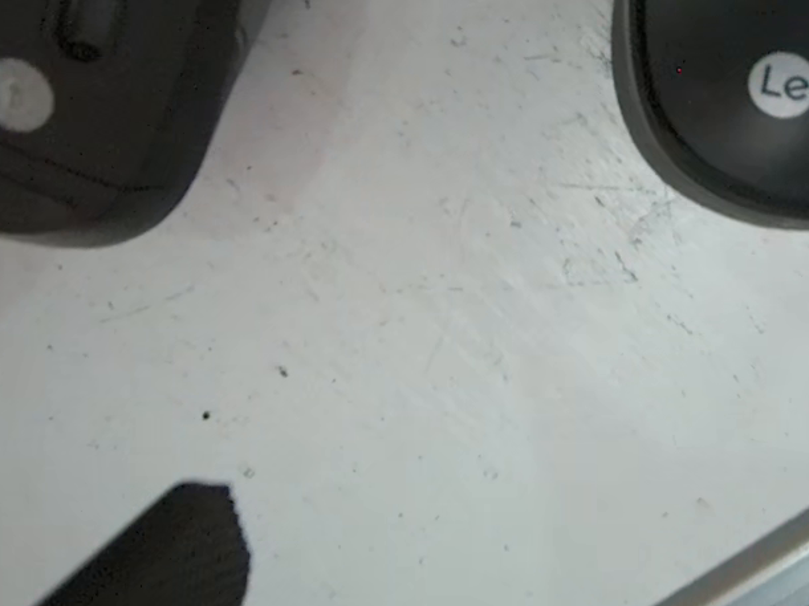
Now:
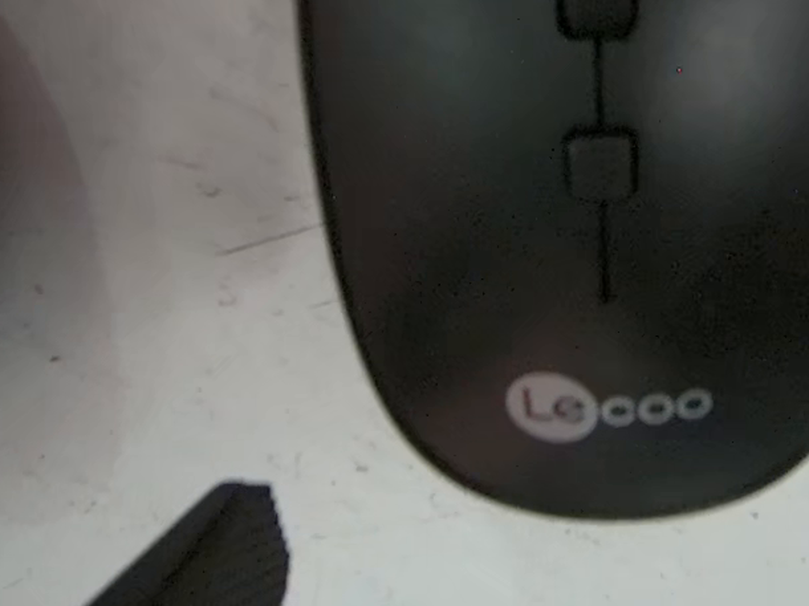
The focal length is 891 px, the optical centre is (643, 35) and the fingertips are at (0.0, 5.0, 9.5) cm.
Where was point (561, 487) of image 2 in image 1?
[766, 165]
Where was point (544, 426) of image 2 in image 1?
[772, 101]
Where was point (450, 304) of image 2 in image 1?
out of view
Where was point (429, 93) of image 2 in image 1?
out of view
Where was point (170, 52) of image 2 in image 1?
out of view
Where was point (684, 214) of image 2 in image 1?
out of view
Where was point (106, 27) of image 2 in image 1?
out of view
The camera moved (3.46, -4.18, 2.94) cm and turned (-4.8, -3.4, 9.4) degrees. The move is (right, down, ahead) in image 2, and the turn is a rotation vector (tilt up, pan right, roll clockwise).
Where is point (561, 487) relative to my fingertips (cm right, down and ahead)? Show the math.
Same point in image 1: (766, 165)
Lens distortion: small
Corrected for the turn = (766, 165) rotated by (4.8, 3.4, -9.4) degrees = (833, 65)
Shift in y = 65 - 487 = -422 px
Pixels from centre = 65 - 35 = 30 px
Depth = (focal length · move down - pixels from centre · move ahead) / shift = (891 · (-4.18) - 30 · 2.94) / (-422) = (-3724.38 - 88.2) / (-422) = -3812.58 / (-422) = 9.0 cm
Right of the camera ≈ -0.8 cm
Down from the camera ≈ 4.3 cm
Offset = (right, down, depth) - fingertips = (-0.8, 4.3, 9.0) - (0.0, 5.0, 9.5) = (-0.8, -0.7, -0.5) cm
Between the fingers? yes
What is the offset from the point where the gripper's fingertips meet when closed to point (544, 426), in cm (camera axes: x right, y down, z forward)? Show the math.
Same point in image 1: (772, 101)
Lens distortion: small
Corrected for the turn = (772, 101) rotated by (4.8, 3.4, -9.4) degrees = (829, 0)
Shift in y = 0 - 426 = -426 px
Pixels from centre = 0 - 35 = -35 px
Depth = (focal length · move down - pixels from centre · move ahead) / shift = (891 · (-4.18) - (-35) · 2.94) / (-426) = (-3724.38 - (-102.9)) / (-426) = -3621.48 / (-426) = 8.5 cm
Right of the camera ≈ -0.9 cm
Down from the camera ≈ 3.5 cm
Offset = (right, down, depth) - fingertips = (-0.9, 3.5, 8.5) - (0.0, 5.0, 9.5) = (-0.9, -1.5, -1.0) cm
Between the fingers? no
